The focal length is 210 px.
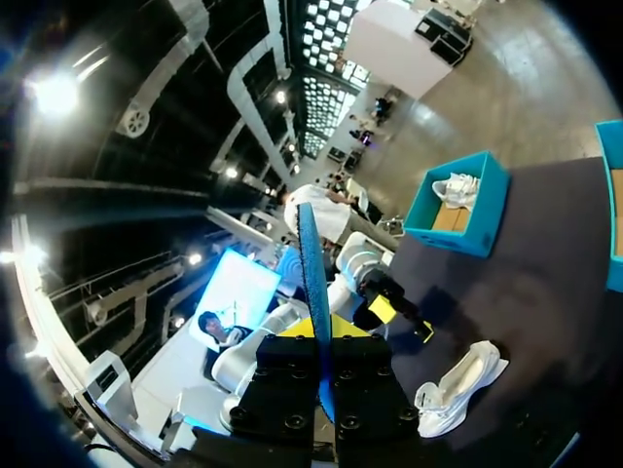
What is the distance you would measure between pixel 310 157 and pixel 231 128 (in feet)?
10.74

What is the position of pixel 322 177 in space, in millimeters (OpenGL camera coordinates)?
(-96, 2244, -7233)

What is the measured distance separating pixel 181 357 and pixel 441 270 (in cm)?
356.9

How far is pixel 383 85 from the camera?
16.614 feet

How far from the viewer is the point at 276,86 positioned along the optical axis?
5380mm

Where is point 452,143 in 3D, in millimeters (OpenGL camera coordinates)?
(1827, 1381, -2309)

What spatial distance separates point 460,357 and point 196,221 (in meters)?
6.67

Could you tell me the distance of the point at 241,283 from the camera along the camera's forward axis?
6.200ft

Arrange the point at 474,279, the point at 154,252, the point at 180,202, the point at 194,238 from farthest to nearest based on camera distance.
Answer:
the point at 194,238 → the point at 180,202 → the point at 154,252 → the point at 474,279

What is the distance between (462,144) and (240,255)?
9.849 feet

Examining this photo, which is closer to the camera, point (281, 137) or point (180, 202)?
point (180, 202)

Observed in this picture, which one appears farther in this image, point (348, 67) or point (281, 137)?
point (281, 137)

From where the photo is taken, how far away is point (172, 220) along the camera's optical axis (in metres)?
4.49

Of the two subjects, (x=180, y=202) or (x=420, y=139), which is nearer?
(x=420, y=139)

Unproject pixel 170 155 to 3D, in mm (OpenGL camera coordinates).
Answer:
(-3763, 2050, -3634)

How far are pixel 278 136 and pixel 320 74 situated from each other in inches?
115.31

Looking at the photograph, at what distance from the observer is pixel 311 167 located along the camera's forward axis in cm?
736.6

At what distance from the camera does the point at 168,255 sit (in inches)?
187.38

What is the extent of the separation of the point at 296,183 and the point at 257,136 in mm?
2294

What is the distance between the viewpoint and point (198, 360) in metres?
2.33

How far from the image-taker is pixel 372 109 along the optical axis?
612.1 cm

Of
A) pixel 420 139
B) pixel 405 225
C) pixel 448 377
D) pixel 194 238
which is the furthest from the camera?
pixel 194 238

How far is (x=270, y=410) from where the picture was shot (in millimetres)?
49
